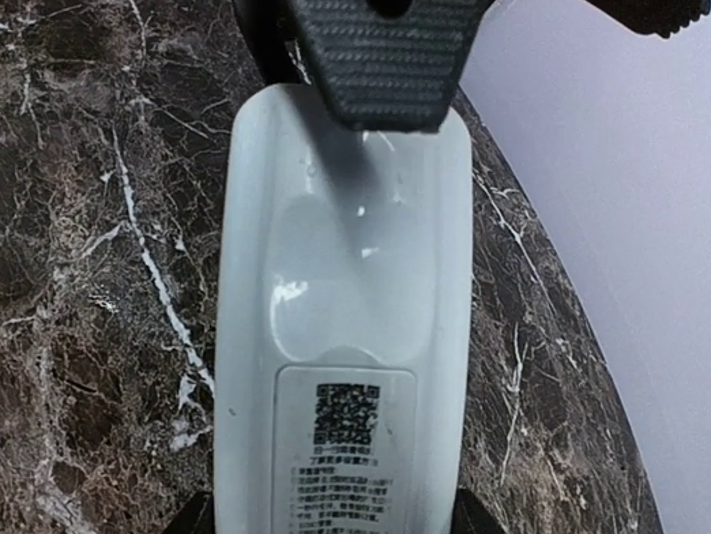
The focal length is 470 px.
From the camera's viewpoint, is the spot at x=486, y=334 closer in than the remote control at pixel x=343, y=318? (yes/no)

No

I'm trying to tell which is farther from the camera, the spot at x=312, y=113 or the spot at x=542, y=397.

The more distant is the spot at x=542, y=397.

For the log: distance between the printed label cover at pixel x=346, y=495 and the spot at x=312, y=113? A rough figure will do.

That's roughly 0.07 metres.

